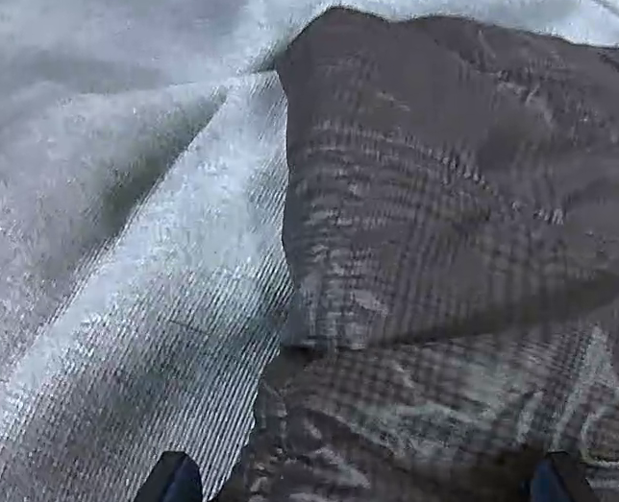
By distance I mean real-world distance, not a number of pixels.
Query: Say how far the spot at (326, 248) is from the spot at (501, 196).
Result: 0.051 m.
Query: Check: the spot at (546, 450) nearer than 0.2 m to camera? (yes/no)
Result: Yes.
Query: The spot at (555, 170) — depth?
Result: 0.164 m.
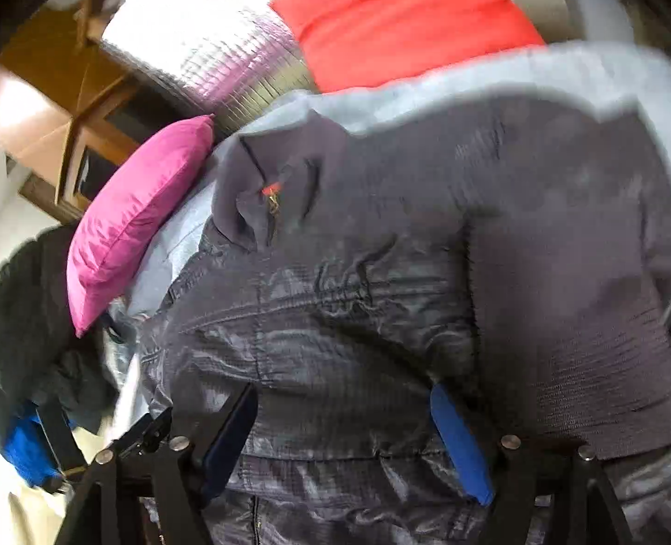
Query: Say how far the spot at (187, 99) is from the spot at (511, 100).
Result: 0.807 m.
Query: Check: the spot at (131, 339) nearer than 0.3 m to camera? (yes/no)
Result: No.
Query: The spot at (399, 166) — depth?
Result: 0.181 m.
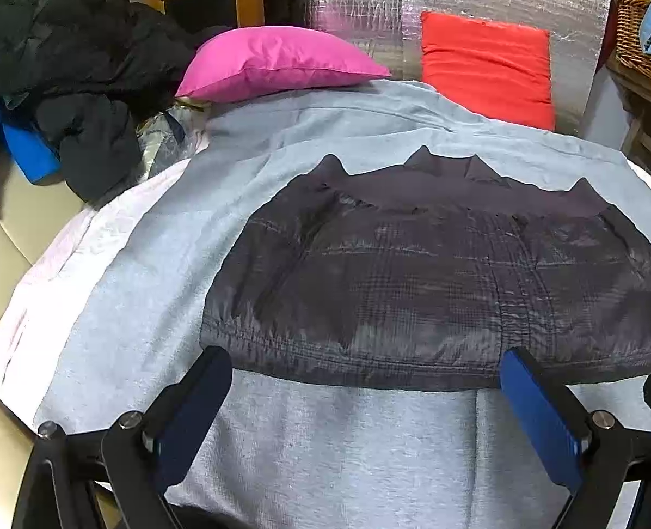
Query: Say how far the spot at (431, 227) is from the spot at (509, 55).
Result: 0.744 m.
Query: Check: the spot at (127, 293) nearer than 0.6 m to camera? (yes/no)
Result: Yes.
Query: The spot at (478, 71) — depth?
Result: 0.705 m.
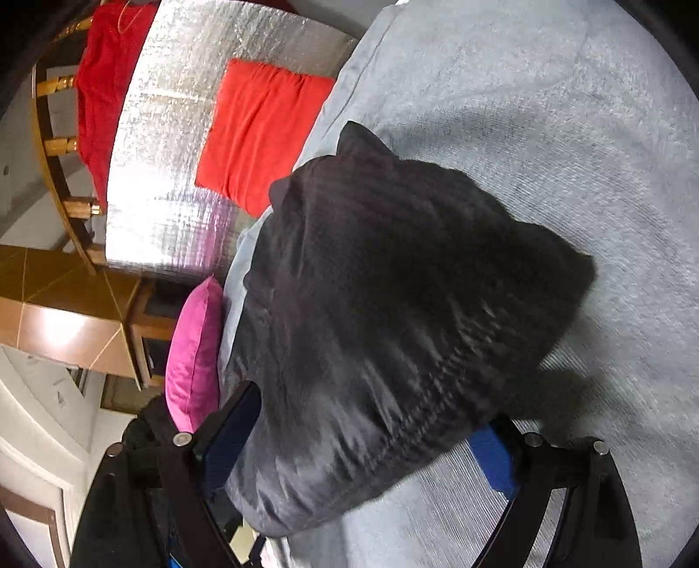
Query: Say how far the spot at (439, 163) is from the spot at (126, 358).
Result: 1.176 m.
Query: Check: the spot at (238, 92) nearer than 0.29 m to camera? (yes/no)
Result: No.
Query: The spot at (126, 358) — depth?
Result: 0.767 m.
